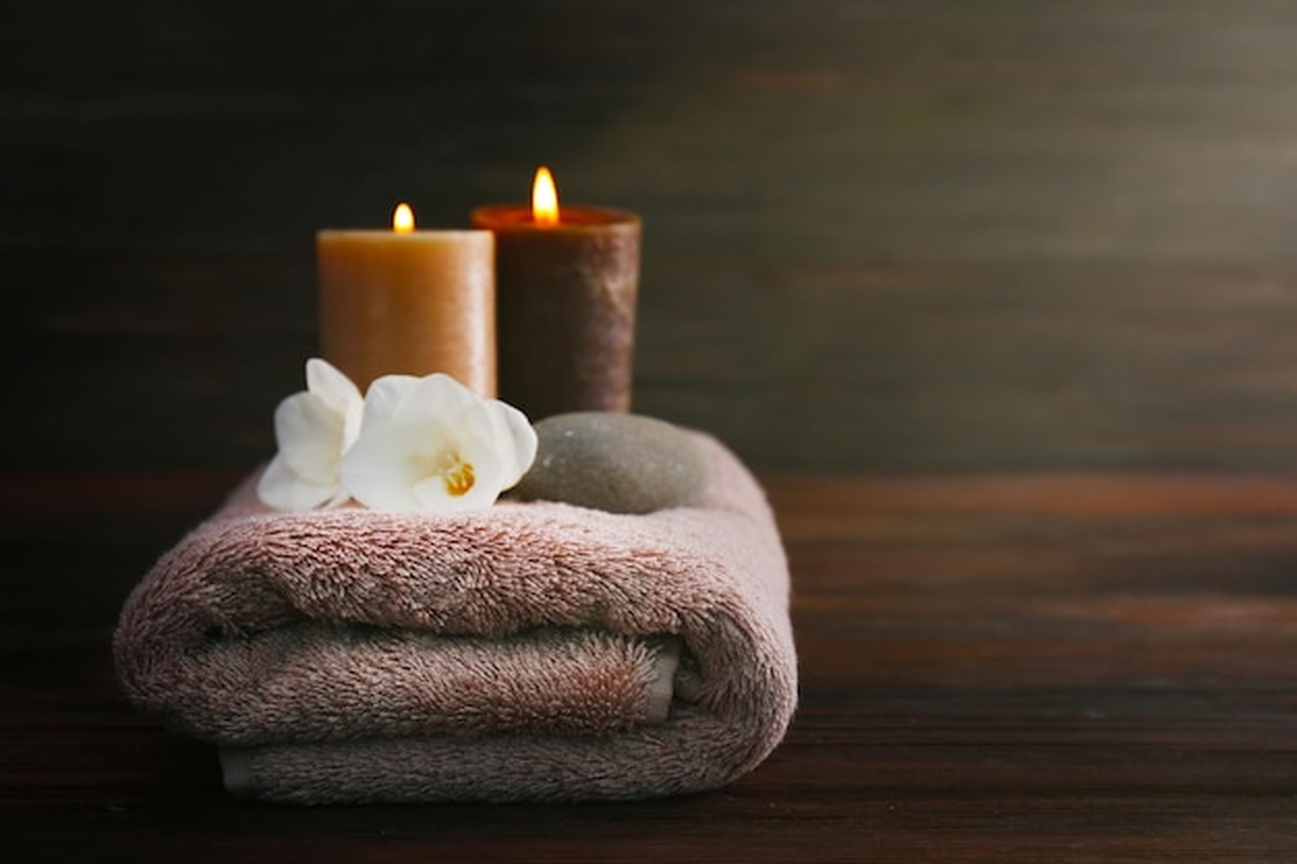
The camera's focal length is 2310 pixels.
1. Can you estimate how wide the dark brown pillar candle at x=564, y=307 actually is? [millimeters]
It's about 61 millimeters across.
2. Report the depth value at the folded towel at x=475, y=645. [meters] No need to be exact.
Around 0.75 meters.
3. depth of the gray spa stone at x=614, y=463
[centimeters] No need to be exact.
Looks like 89 centimeters.
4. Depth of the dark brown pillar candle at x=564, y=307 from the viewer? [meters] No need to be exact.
Close to 1.01 meters.
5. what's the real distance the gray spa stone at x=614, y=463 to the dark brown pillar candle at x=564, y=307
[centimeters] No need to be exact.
Straight line: 14 centimeters.
